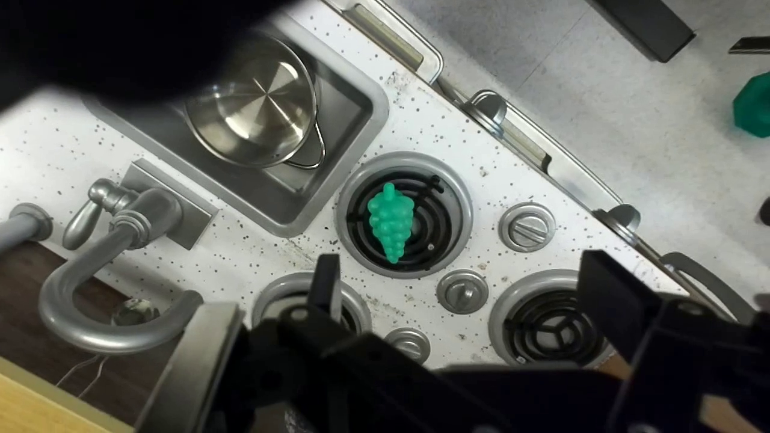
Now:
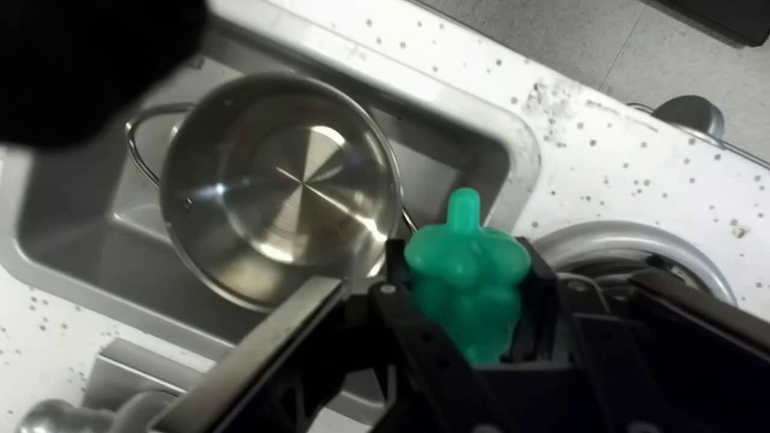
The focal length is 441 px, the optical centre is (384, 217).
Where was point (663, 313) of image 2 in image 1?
on the gripper
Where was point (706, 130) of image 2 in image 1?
[492, 116]
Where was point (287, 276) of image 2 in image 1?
[242, 146]
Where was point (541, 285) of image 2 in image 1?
on the gripper
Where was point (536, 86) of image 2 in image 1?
[394, 73]
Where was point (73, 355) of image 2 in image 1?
[114, 162]
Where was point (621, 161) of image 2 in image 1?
[430, 123]
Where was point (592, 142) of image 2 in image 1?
[417, 109]
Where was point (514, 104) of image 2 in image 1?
[380, 80]
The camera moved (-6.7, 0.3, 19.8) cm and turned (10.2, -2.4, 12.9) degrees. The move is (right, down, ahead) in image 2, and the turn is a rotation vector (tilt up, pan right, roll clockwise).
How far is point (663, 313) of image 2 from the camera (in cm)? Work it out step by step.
In image 1: it moves with the camera, so can't triangulate
Depth by eye ≈ 11.3 cm
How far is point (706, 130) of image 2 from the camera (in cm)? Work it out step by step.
In image 1: (492, 116)
Lens distortion: small
Corrected for the turn = (492, 116) rotated by (-10.2, 2.4, -12.9) degrees = (492, 172)
Shift in x = 492 - 706 = -214 px
Pixels from centre = 492 - 384 = 108 px
Depth = (focal length · move right - pixels from centre · move ahead) / shift = (441 · (-6.7) - 108 · 19.8) / (-214) = (-2954.7 - 2138.4) / (-214) = -5093.1 / (-214) = 23.8 cm
